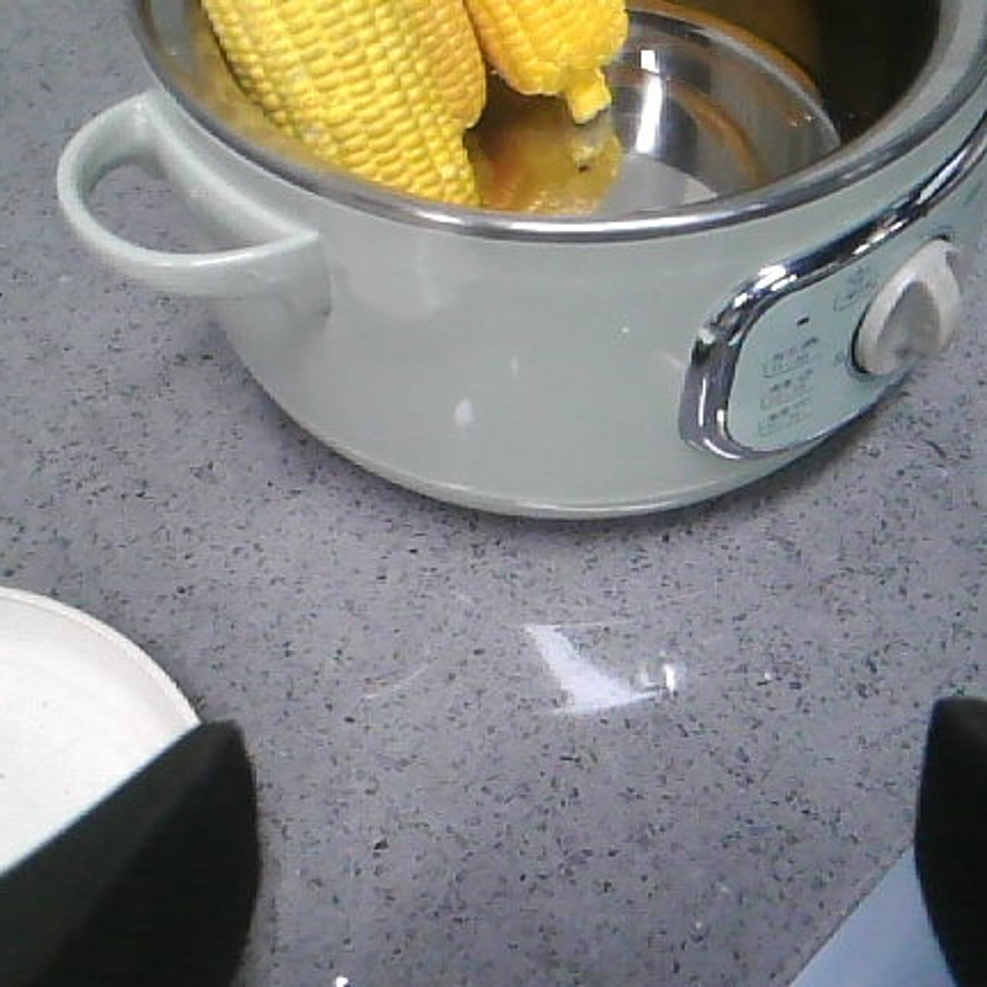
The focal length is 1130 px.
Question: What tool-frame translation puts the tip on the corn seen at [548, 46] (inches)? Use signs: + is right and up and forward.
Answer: [-0.3, 2.9, 10.9]

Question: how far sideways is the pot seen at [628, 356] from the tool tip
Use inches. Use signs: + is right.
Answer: 0.5

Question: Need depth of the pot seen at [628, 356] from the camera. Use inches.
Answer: 10.9

